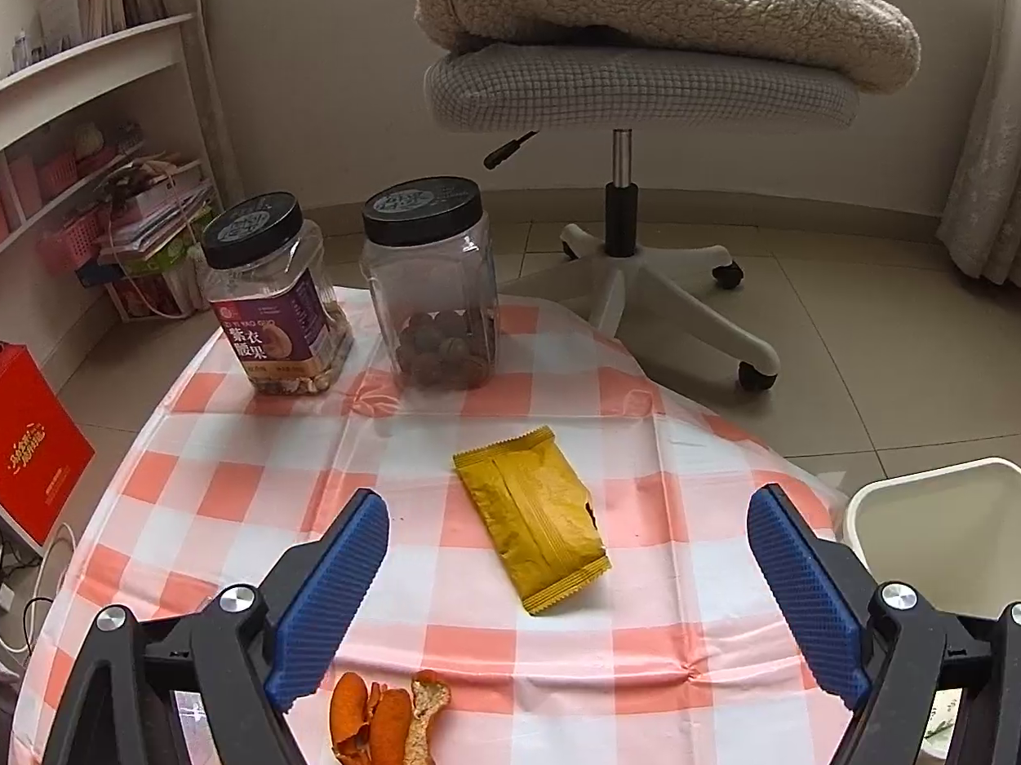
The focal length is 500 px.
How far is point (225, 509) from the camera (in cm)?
32.3
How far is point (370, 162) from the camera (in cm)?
115.6
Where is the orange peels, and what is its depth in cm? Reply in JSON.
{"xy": [387, 727], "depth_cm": 20.3}
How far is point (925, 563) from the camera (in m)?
0.37
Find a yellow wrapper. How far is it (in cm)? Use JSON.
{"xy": [533, 526], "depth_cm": 29.9}
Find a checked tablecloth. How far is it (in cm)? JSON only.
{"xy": [659, 760], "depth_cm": 20.2}
